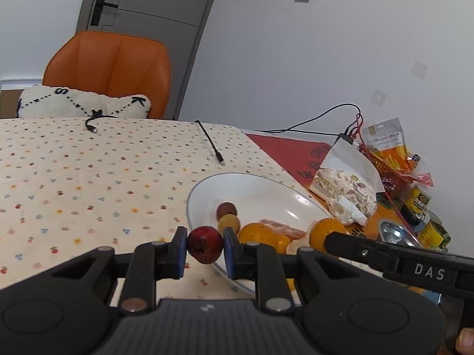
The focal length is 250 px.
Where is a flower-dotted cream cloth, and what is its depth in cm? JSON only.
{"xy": [37, 193], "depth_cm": 24.2}
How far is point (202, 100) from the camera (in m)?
1.643
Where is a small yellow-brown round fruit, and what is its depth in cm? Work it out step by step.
Pixel: (228, 219)
Edges: (218, 225), (240, 223)
Span in pixels = sqrt((240 - 218)^2 + (225 - 223)^2) = 22 px
Real span ≈ 2.4 cm
Depth = focal length * real span / span in pixels = 250 * 2.4 / 22 = 27.3 cm
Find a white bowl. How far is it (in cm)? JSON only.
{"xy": [258, 197], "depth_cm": 34.1}
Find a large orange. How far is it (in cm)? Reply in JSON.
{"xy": [256, 231], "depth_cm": 24.3}
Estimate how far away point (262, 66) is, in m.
1.173
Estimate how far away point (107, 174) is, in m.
0.316
